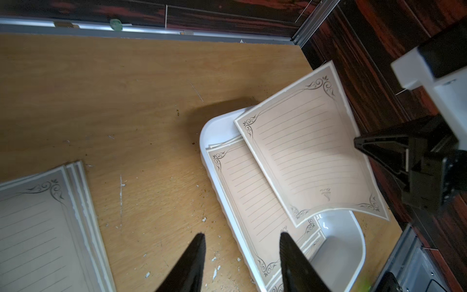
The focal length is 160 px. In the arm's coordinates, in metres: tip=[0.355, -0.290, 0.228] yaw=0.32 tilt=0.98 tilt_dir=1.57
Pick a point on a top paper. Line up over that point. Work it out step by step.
Top paper: at (299, 131)
Going straight down, the gripper lands at: (184, 233)
Offset right in the image ≈ 0.139 m
Offset up in the image ≈ 0.138 m
Image right, in the arm's axes = (cos(yaw), sin(yaw)) = (cos(0.32), sin(0.32)) = (0.949, 0.315)
Image up, in the arm's axes = (-sin(yaw), cos(yaw)) = (-0.315, 0.949)
Move = offset right × image right + offset up × image up = 0.139 × (0.949, 0.315) + 0.138 × (-0.315, 0.949) = (0.088, 0.175) m
Target = tip + move = (0.355, -0.290) + (0.088, 0.175) = (0.443, -0.115) m
Length of the move = √(0.088² + 0.175²) = 0.196 m
Already lined up (within 0.02 m)? 0.196 ≥ 0.02, so no
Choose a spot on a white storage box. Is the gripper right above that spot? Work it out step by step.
White storage box: at (338, 260)
Going straight down, the gripper lands at: (184, 233)
Offset right in the image ≈ 0.296 m
Offset up in the image ≈ -0.048 m
Image right, in the arm's axes = (cos(yaw), sin(yaw)) = (cos(0.32), sin(0.32)) = (0.949, 0.315)
Image up, in the arm's axes = (-sin(yaw), cos(yaw)) = (-0.315, 0.949)
Move = offset right × image right + offset up × image up = 0.296 × (0.949, 0.315) + (-0.048) × (-0.315, 0.949) = (0.296, 0.048) m
Target = tip + move = (0.355, -0.290) + (0.296, 0.048) = (0.651, -0.242) m
Length of the move = √(0.296² + 0.048²) = 0.300 m
Lined up (within 0.02 m)? 0.300 ≥ 0.02, so no
